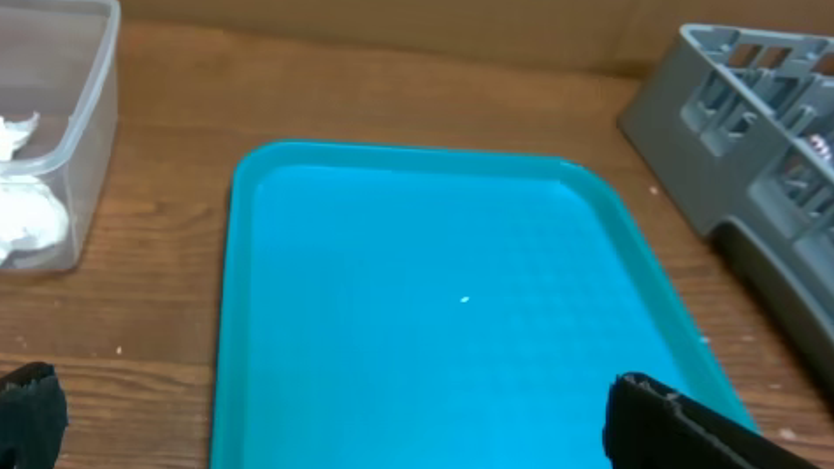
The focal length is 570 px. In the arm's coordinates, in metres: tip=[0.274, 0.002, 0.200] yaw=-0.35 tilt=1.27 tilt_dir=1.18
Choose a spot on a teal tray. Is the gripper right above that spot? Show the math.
Teal tray: at (450, 297)
Spot straight below the gripper: below the picture
Error right in the picture ≈ 0.108 m
Error up in the picture ≈ 0.180 m
Picture right, in the arm's axes = (cos(yaw), sin(yaw)) = (cos(-0.35), sin(-0.35)) = (0.939, -0.343)
Picture up, in the arm's axes = (-sin(yaw), cos(yaw)) = (0.343, 0.939)
Move = error right × picture right + error up × picture up = 0.108 × (0.939, -0.343) + 0.180 × (0.343, 0.939) = (0.163, 0.132) m
Target = tip + move = (0.274, 0.002) + (0.163, 0.132) = (0.437, 0.134) m
Distance to move = √(0.163² + 0.132²) = 0.210 m
Lined up (within 0.02 m)? 0.210 ≥ 0.02, so no
